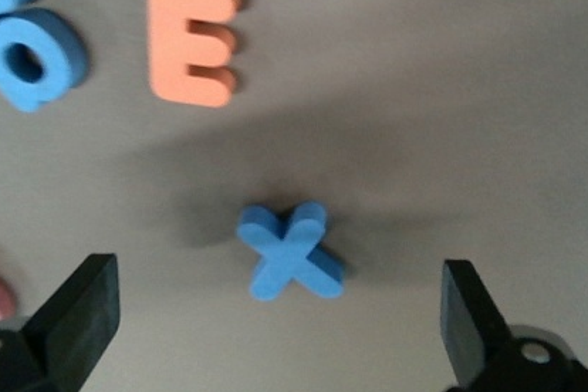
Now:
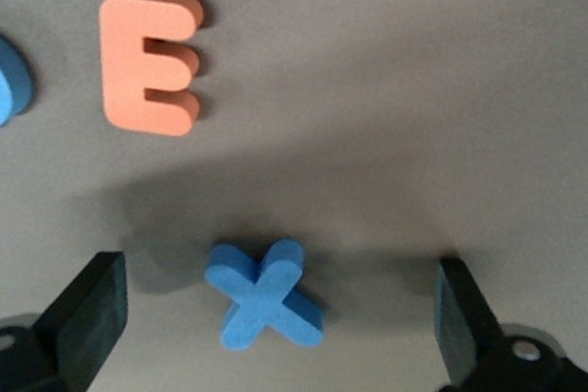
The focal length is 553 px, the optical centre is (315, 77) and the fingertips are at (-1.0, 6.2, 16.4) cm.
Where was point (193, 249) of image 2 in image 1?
[227, 208]
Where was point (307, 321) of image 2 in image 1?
[329, 275]
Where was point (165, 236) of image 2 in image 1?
[202, 197]
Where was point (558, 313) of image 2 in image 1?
[558, 271]
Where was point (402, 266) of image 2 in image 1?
[416, 227]
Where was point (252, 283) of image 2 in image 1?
[279, 240]
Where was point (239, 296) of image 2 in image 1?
[267, 251]
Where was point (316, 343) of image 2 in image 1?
[336, 294]
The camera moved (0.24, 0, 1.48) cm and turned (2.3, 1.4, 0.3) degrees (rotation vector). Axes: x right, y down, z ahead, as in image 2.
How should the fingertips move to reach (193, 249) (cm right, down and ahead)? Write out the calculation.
Match in image 1: (227, 208)
Lens distortion: small
Without the rotation = (227, 208) rotated by (-2.3, -1.4, -0.3) degrees = (213, 233)
Shift in x = 213 - 193 = 20 px
Pixels from centre = 213 - 315 = -102 px
Depth = (focal length × move right - pixels from centre × move ahead) / shift = (553 × 0.24 - (-102) × 1.48) / 20 = (132.72 - (-150.96)) / 20 = 283.68 / 20 = 14.2 cm
Right of the camera = (x - centre x) × depth / focal length = (193 - 315) × 14.2 / 553 = -3.1 cm
Down from the camera = (y - centre y) × depth / focal length = (249 - 77) × 14.2 / 553 = 4.4 cm
From the fingertips = (right, down, depth) - fingertips = (-3.1, 4.4, 14.2) - (-1.0, 6.2, 16.4) = (-2.1, -1.8, -2.2) cm
Between the fingers? no
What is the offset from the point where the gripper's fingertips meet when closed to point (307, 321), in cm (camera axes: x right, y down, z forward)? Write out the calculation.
Match in image 1: (329, 275)
Lens distortion: small
Without the rotation = (329, 275) rotated by (-2.3, -1.4, -0.3) degrees = (317, 300)
Shift in y = 300 - 321 = -21 px
Pixels from centre = 300 - 77 = 223 px
Depth = (focal length × move down - pixels from centre × move ahead) / shift = (553 × 0 - 223 × 1.48) / (-21) = (0 - 330.04) / (-21) = -330.04 / (-21) = 15.7 cm
Right of the camera = (x - centre x) × depth / focal length = (307 - 315) × 15.7 / 553 = -0.2 cm
Down from the camera = (y - centre y) × depth / focal length = (321 - 77) × 15.7 / 553 = 6.9 cm
From the fingertips = (right, down, depth) - fingertips = (-0.2, 6.9, 15.7) - (-1.0, 6.2, 16.4) = (0.8, 0.7, -0.7) cm
Between the fingers? yes
